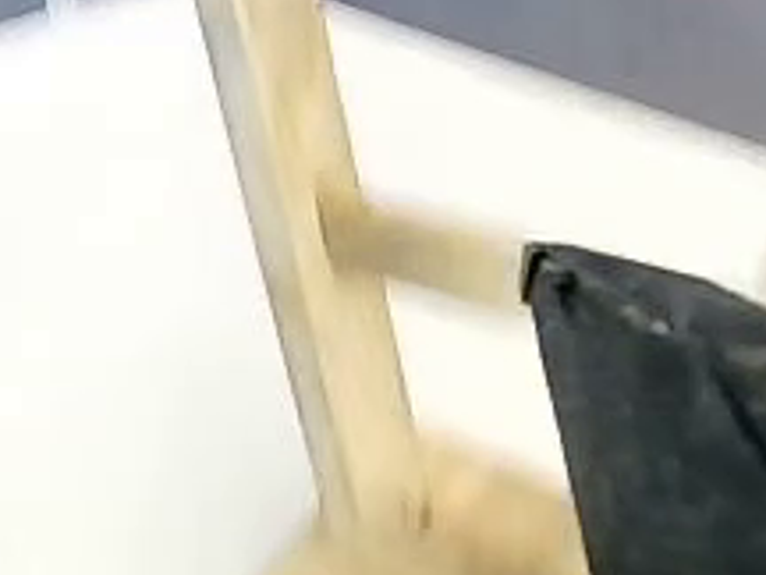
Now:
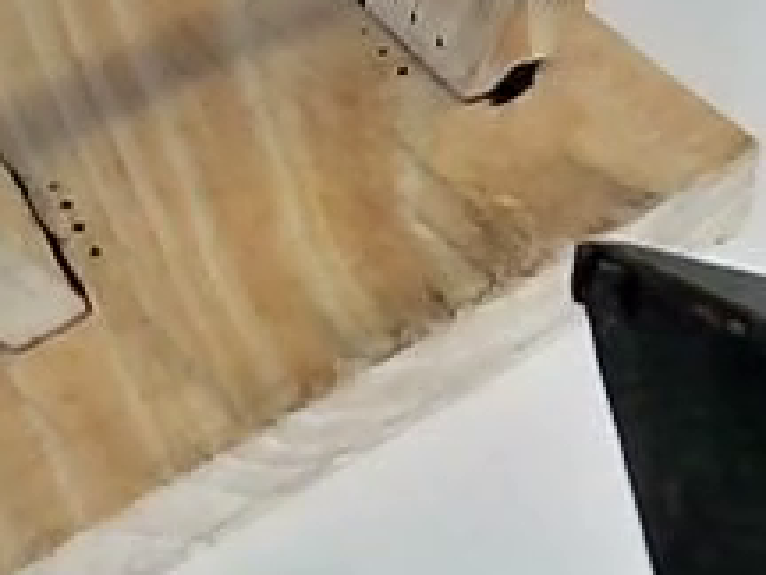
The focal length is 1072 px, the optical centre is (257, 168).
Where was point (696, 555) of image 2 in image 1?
on the gripper
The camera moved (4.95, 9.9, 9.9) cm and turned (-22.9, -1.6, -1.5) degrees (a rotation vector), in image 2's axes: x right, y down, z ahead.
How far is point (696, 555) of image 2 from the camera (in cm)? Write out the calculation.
Same point in image 1: it moves with the camera, so can't triangulate
Depth by eye ≈ 8.2 cm
